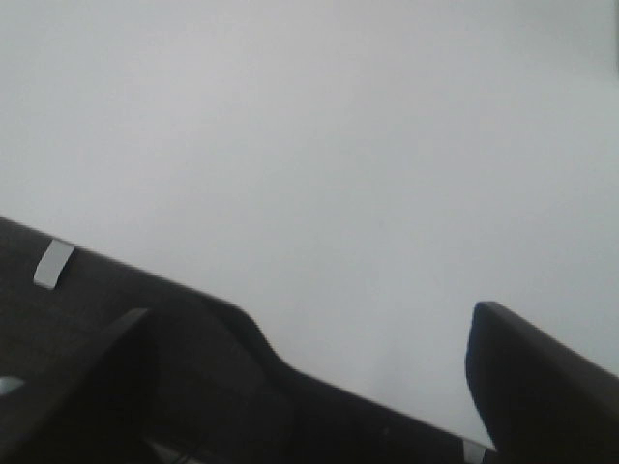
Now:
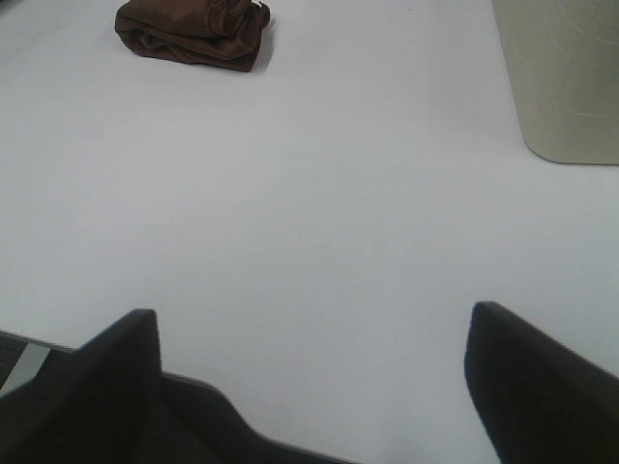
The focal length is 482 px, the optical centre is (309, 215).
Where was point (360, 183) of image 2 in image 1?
[410, 103]
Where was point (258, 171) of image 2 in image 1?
[297, 79]
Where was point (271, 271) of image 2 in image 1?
[304, 195]
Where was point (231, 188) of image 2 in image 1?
[266, 97]
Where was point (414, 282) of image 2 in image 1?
[457, 222]
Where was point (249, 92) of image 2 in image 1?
out of view
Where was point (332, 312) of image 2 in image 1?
[365, 246]
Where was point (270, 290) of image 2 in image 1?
[302, 215]
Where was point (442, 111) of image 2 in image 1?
[516, 22]
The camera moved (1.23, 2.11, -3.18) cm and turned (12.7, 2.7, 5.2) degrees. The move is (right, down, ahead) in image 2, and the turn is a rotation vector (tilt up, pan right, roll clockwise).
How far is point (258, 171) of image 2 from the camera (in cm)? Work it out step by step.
Match in image 1: (297, 79)
Lens distortion: small
With the camera's turn undone = (297, 79) rotated by (-12.7, -2.7, -5.2) degrees = (268, 192)
Shift in y = 192 - 171 = 21 px
Pixels from centre = 192 - 215 = -23 px
Depth = (focal length × move down - pixels from centre × move ahead) / shift = (482 × 2.11 - (-23) × (-3.18)) / 21 = (1017.02 - 73.14) / 21 = 943.88 / 21 = 44.9 cm
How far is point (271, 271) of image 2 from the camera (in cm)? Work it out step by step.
Match in image 1: (304, 195)
Lens distortion: small
With the camera's turn undone = (304, 195) rotated by (-12.7, -2.7, -5.2) degrees = (284, 304)
Shift in y = 304 - 271 = 33 px
Pixels from centre = 304 - 215 = 89 px
Depth = (focal length × move down - pixels from centre × move ahead) / shift = (482 × 2.11 - 89 × (-3.18)) / 33 = (1017.02 - (-283.02)) / 33 = 1300.04 / 33 = 39.4 cm
